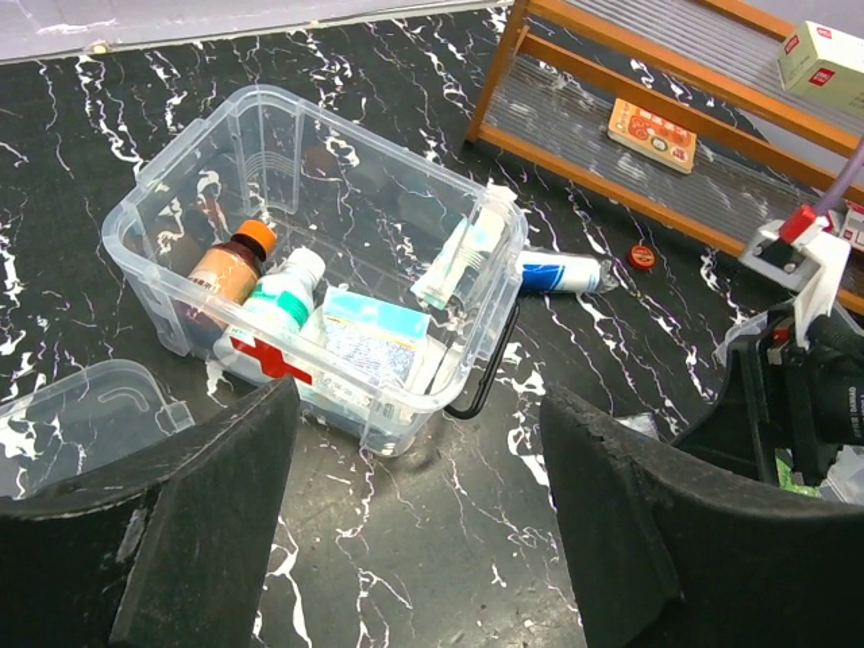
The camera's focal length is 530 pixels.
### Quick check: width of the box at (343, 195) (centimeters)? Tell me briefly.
It's about 22.6 centimetres across.

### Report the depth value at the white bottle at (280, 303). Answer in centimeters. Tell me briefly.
36.9 centimetres or so.

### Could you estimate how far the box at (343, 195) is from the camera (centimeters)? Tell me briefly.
The depth is 40.8 centimetres.

